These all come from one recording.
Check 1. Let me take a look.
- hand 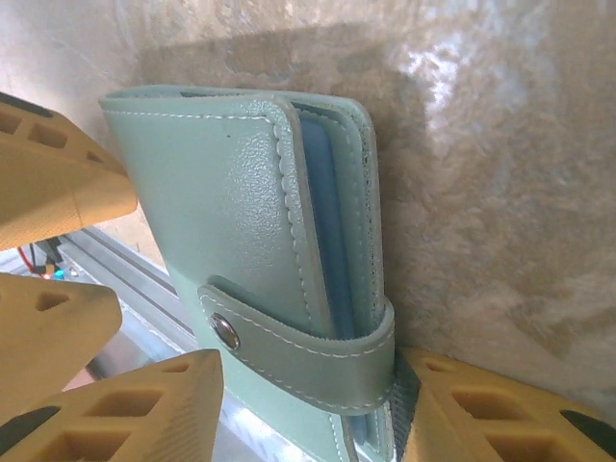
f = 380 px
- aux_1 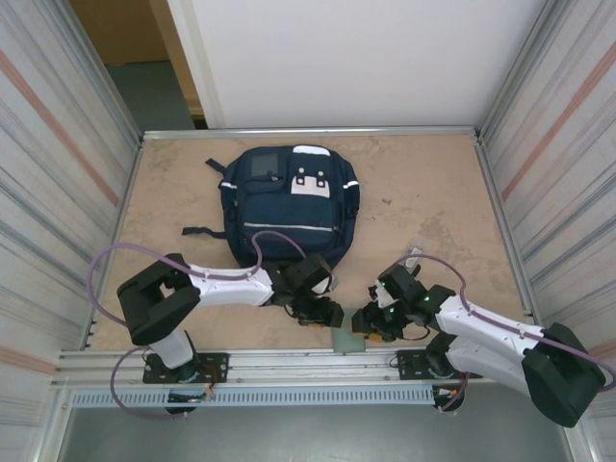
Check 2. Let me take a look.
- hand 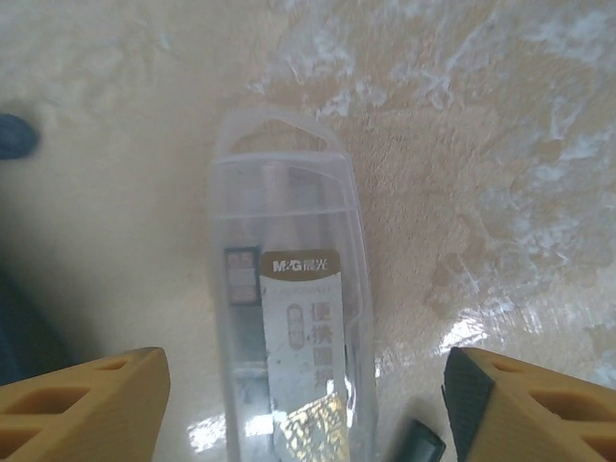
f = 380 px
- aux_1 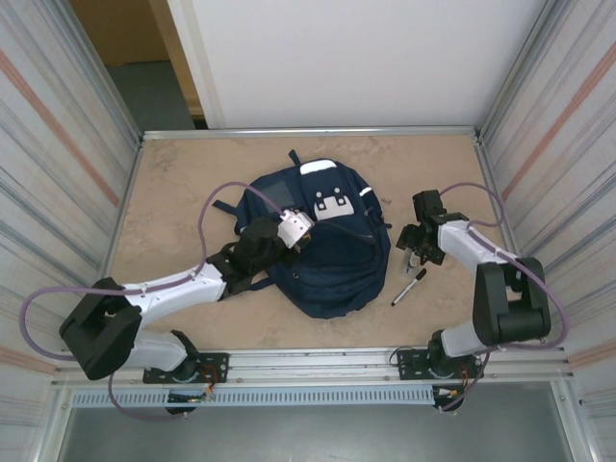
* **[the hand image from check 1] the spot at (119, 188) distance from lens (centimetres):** 12.4
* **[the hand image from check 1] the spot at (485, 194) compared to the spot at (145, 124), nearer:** spot at (485, 194)
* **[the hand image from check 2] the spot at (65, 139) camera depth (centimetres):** 11.3
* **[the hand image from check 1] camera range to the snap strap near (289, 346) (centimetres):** 7.3
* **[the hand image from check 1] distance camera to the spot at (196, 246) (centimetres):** 9.0
